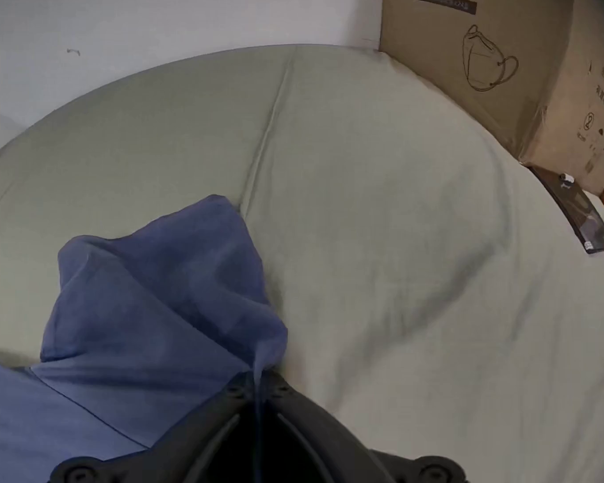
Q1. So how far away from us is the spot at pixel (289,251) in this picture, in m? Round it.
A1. 0.16

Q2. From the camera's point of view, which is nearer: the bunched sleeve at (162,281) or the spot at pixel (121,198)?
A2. bunched sleeve at (162,281)

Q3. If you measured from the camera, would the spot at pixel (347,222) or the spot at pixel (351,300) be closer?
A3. spot at pixel (351,300)

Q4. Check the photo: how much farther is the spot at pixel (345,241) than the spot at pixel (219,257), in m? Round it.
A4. 0.02

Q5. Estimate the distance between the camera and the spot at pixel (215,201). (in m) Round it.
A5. 0.18

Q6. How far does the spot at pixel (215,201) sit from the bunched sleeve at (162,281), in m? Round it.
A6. 0.07

